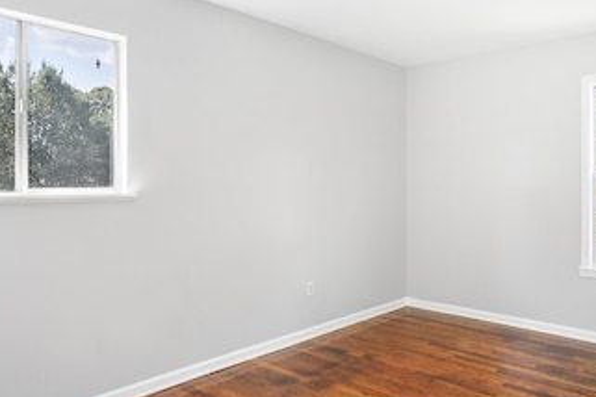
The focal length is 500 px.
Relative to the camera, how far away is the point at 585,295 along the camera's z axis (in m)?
3.83

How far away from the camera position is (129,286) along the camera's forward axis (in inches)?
133

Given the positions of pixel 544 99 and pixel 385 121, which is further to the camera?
pixel 385 121

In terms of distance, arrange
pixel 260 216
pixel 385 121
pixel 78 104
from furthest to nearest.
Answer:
pixel 385 121
pixel 260 216
pixel 78 104

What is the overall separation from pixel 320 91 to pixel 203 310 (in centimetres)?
208

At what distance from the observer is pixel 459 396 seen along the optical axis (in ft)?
9.91

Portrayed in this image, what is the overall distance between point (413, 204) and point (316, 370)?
7.48ft

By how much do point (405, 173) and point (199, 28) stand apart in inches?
104

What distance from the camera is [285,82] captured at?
166 inches

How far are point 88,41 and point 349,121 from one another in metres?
2.26

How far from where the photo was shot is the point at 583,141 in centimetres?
382

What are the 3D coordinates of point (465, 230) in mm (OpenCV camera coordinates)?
(1688, 326, 4761)

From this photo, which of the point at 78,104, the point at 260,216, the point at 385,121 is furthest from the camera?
the point at 385,121

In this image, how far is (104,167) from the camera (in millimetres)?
3392

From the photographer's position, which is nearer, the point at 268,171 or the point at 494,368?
the point at 494,368

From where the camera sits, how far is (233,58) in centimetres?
387

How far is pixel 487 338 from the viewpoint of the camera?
13.3ft

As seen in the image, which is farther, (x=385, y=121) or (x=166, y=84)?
(x=385, y=121)

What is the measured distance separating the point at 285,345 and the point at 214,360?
64 centimetres

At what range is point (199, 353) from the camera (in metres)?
3.72

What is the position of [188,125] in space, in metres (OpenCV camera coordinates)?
(-0.71, -0.51, 3.64)

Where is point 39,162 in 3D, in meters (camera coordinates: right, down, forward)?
(-1.39, -0.21, 3.14)

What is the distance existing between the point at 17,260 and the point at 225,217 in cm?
128
